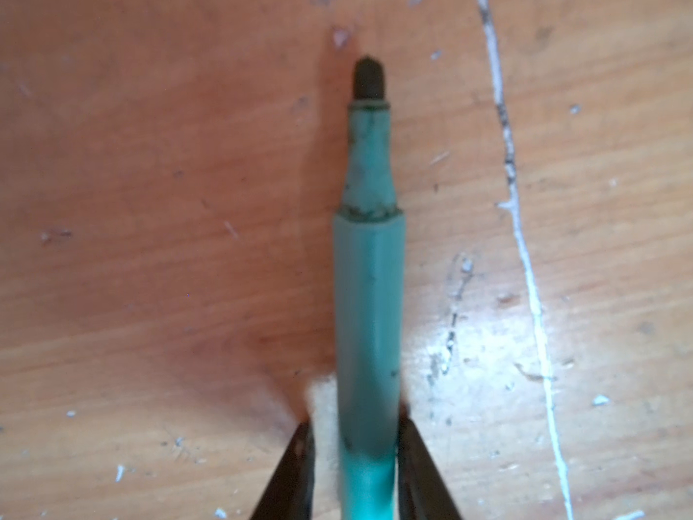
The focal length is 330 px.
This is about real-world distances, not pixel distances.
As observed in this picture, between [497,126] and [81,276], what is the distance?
9.9 cm

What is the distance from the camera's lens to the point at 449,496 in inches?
2.63

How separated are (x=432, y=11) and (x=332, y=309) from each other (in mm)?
62

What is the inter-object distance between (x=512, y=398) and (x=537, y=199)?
0.054 meters

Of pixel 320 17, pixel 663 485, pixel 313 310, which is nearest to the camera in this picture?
pixel 320 17

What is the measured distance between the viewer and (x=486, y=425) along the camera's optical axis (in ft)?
0.319

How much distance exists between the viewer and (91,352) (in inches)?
3.39

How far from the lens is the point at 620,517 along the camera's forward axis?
0.113 metres

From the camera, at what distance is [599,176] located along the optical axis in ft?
0.236

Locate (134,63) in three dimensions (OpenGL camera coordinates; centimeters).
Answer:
(-4.0, 3.5, -6.3)

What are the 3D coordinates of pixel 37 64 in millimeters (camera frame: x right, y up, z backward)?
(-59, 35, -63)

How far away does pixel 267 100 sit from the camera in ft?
0.214

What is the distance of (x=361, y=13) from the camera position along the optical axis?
60 millimetres

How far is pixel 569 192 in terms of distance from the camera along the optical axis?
7.3cm

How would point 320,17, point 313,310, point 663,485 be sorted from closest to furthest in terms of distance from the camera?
point 320,17
point 313,310
point 663,485

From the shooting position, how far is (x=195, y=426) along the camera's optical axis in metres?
0.095

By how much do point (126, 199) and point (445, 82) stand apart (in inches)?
2.79

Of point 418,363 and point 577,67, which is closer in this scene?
point 577,67

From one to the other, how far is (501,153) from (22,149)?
0.100m

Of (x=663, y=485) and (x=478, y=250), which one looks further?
(x=663, y=485)

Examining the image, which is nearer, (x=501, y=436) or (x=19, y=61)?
(x=19, y=61)

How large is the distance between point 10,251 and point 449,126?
0.101 meters

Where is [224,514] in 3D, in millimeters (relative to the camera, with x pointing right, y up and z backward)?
(-39, -76, -109)
